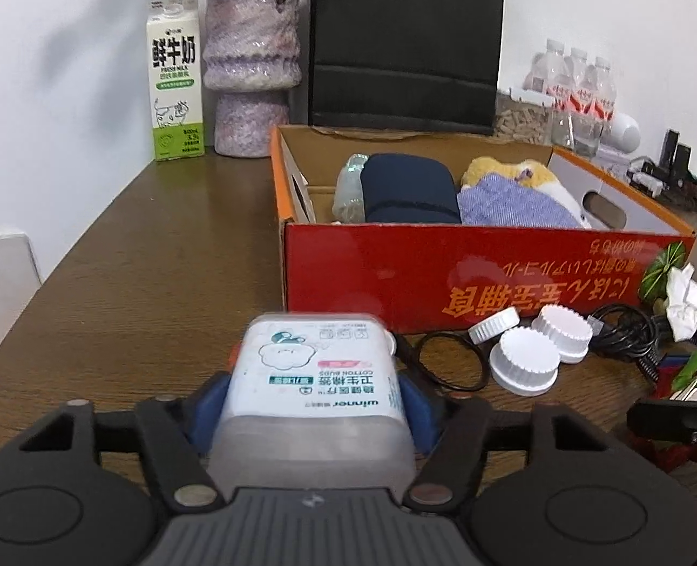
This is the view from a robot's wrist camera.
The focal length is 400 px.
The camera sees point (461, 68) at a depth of 47.6 centimetres.
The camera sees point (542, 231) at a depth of 19.9 centimetres.
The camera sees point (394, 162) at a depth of 29.5 centimetres.
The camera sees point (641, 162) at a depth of 68.9 centimetres.
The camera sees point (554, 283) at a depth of 22.4 centimetres.
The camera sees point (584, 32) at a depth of 54.3 centimetres.
